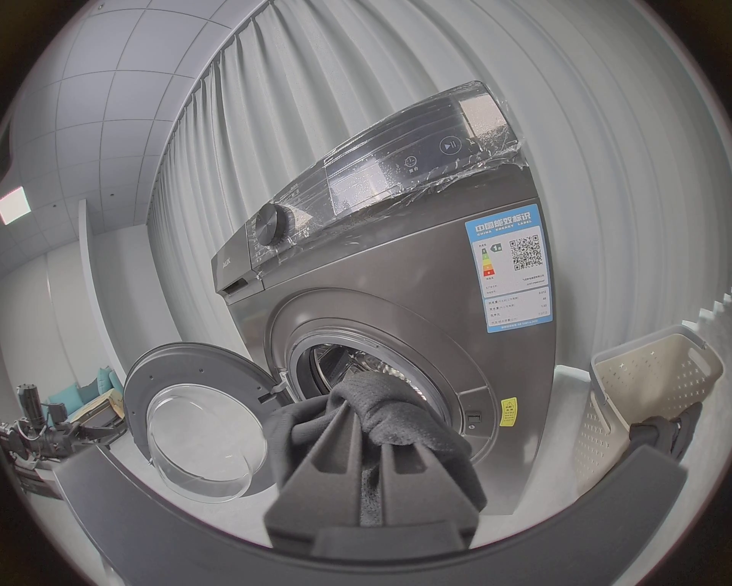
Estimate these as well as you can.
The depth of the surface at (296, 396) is 0.412 meters.
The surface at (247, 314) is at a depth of 0.383 meters.
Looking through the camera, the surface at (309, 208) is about 0.220 meters away.
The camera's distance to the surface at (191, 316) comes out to 1.979 meters.
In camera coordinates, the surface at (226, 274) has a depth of 0.359 meters.
